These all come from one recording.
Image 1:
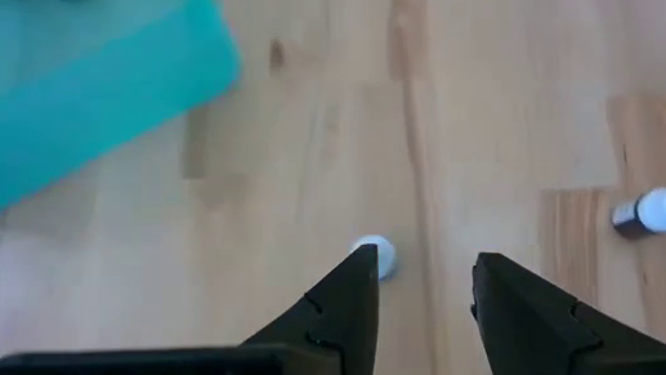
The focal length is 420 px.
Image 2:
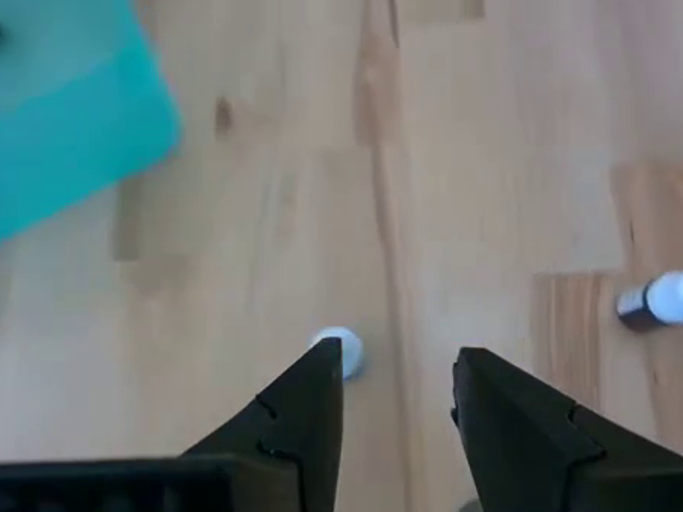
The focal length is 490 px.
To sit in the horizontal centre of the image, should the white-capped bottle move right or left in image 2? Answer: Left.
